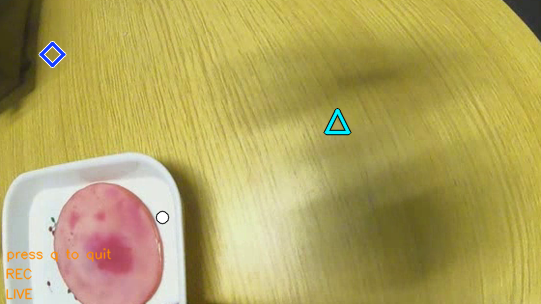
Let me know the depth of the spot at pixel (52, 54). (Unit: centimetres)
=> 23
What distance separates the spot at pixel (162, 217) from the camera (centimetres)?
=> 15
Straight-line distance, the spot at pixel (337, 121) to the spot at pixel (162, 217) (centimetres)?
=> 11
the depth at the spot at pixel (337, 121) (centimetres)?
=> 16
